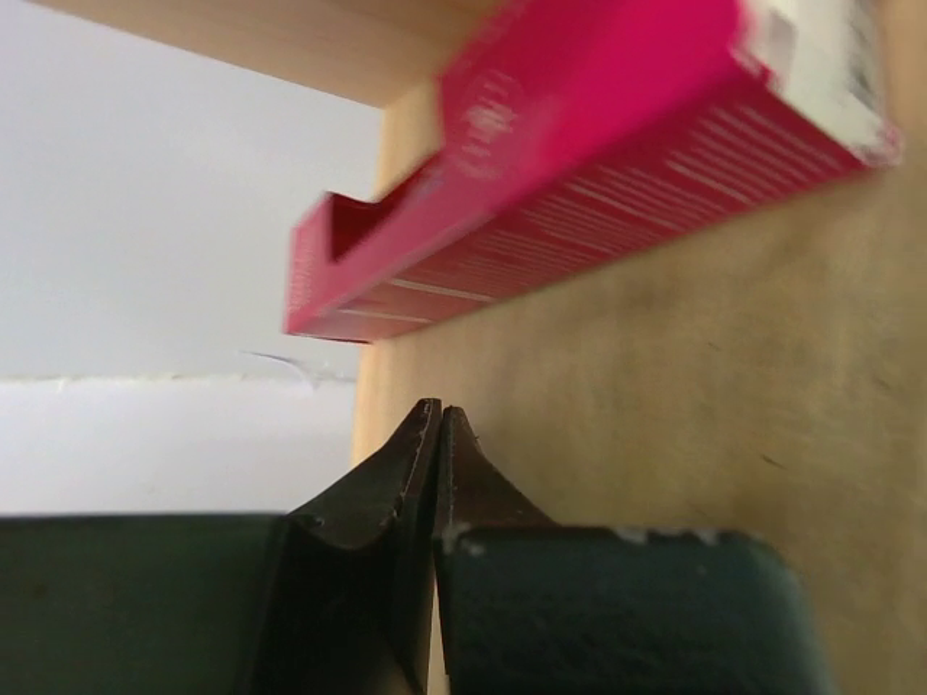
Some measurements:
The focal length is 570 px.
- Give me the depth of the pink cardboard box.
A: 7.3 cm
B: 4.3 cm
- A: 7.3 cm
